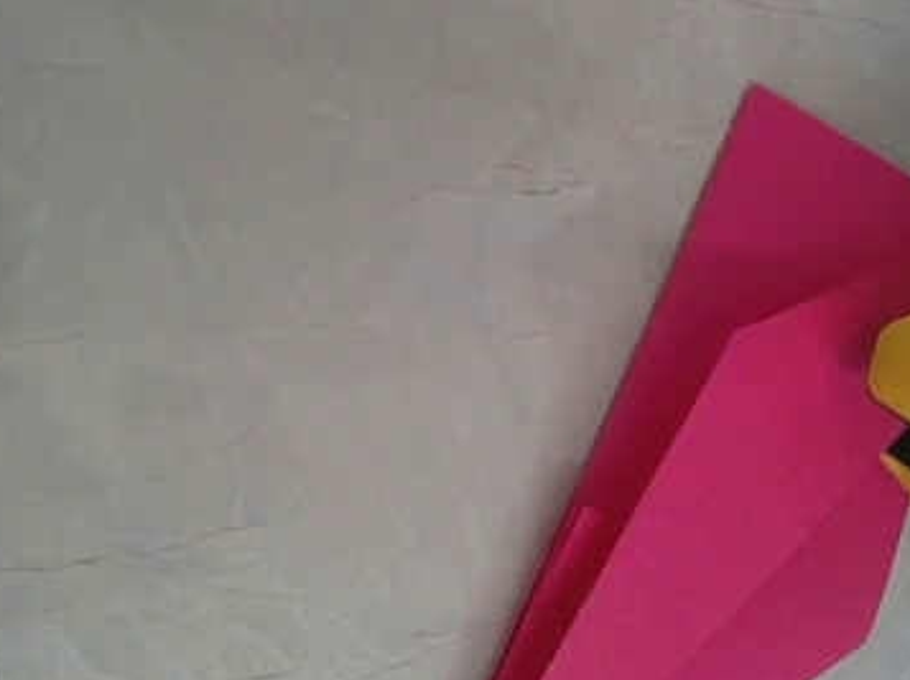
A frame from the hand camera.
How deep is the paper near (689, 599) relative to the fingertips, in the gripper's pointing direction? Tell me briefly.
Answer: Still 8.2 centimetres.
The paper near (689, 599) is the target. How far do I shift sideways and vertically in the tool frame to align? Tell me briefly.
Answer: Shift 4.6 centimetres to the right and 7.5 centimetres down.
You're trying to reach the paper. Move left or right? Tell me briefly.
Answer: Right, as far as I can tell.
